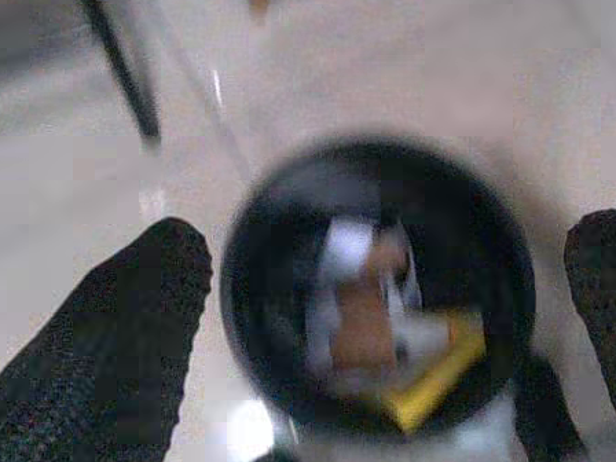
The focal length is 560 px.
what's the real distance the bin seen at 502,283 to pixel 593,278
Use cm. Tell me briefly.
I get 40.1 cm.

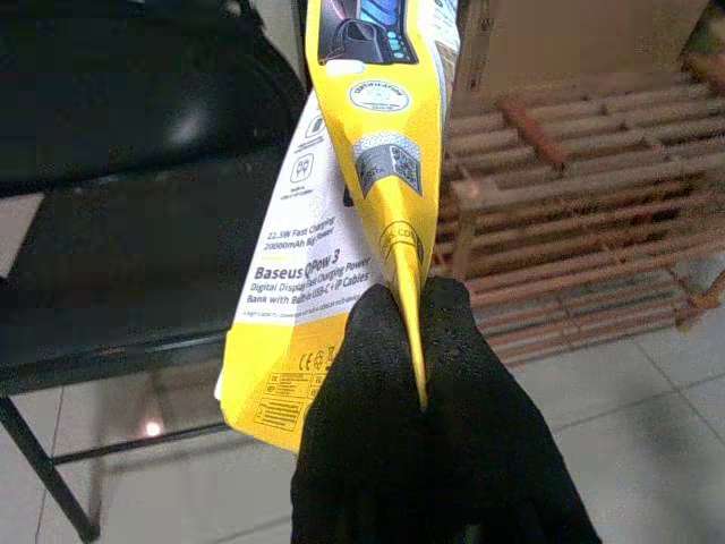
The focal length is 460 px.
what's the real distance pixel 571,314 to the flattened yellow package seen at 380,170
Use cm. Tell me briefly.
I get 92.4 cm.

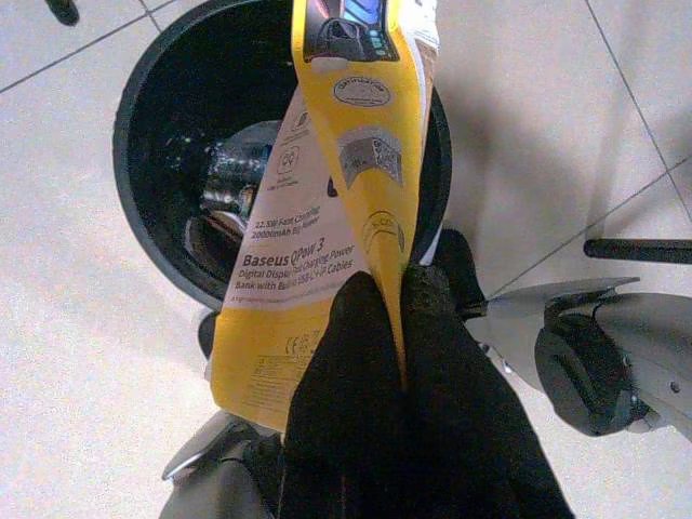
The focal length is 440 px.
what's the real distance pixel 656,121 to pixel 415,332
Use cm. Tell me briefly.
I get 78.1 cm.

